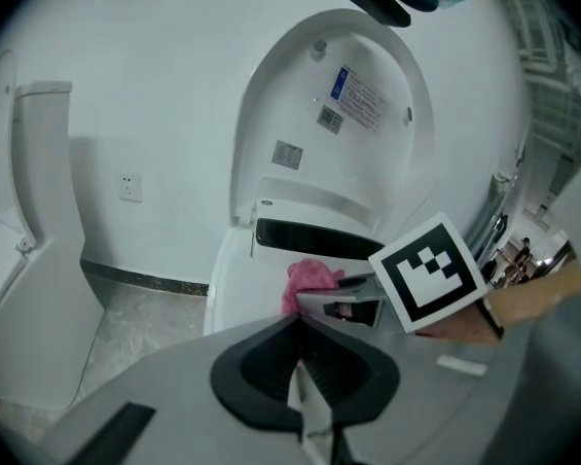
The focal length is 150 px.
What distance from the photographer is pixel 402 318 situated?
0.280 feet

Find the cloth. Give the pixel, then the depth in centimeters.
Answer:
(311, 281), 18.9 centimeters

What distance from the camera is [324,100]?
9.29 inches

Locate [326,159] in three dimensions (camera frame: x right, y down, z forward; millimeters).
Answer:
(69, -140, 280)

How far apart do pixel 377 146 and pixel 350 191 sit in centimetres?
12.8

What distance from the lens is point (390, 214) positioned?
372 millimetres

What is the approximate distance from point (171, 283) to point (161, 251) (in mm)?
166

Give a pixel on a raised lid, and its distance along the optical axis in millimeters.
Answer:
(346, 108), 252 millimeters

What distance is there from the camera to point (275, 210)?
0.270 meters

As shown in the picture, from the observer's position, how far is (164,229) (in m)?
0.409

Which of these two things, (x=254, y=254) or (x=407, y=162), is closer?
(x=254, y=254)

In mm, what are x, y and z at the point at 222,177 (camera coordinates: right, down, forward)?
(-175, -143, 372)

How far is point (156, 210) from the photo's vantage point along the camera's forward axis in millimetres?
372

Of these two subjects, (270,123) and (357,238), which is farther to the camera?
(357,238)

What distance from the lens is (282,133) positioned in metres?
0.239

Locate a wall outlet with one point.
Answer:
(129, 186)

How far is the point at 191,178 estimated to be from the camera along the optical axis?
356mm

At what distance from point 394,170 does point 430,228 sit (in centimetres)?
33.2

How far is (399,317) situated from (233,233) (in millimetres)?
231

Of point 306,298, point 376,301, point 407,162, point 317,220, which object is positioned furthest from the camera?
point 407,162
